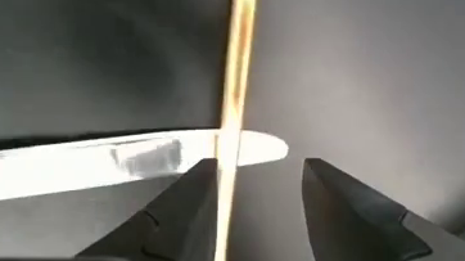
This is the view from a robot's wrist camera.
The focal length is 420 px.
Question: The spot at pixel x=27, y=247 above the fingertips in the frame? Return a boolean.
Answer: False.

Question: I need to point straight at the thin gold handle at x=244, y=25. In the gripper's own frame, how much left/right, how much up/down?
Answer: Move 0.6 cm to the left and 3.4 cm up.

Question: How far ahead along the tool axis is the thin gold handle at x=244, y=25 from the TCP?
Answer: 2.9 cm or so.

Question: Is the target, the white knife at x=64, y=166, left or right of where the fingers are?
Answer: left

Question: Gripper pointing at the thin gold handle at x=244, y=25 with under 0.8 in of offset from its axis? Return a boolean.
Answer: False

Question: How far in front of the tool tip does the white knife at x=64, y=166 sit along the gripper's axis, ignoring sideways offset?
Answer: Still 1.9 cm.

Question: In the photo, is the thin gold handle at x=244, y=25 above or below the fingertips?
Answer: The thin gold handle at x=244, y=25 appears above the fingertips in the photo.

